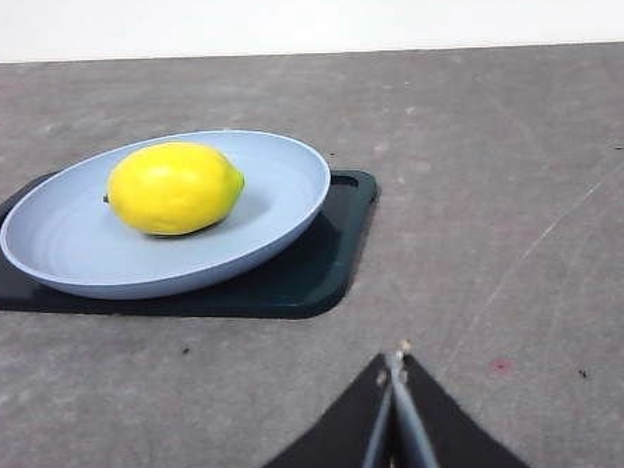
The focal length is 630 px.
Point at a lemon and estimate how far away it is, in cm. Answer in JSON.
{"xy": [173, 187], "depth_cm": 37.1}
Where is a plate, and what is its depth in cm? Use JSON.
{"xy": [76, 250], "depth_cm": 39.6}
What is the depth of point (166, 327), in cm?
34.5
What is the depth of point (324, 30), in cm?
76.4
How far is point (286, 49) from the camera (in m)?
0.783
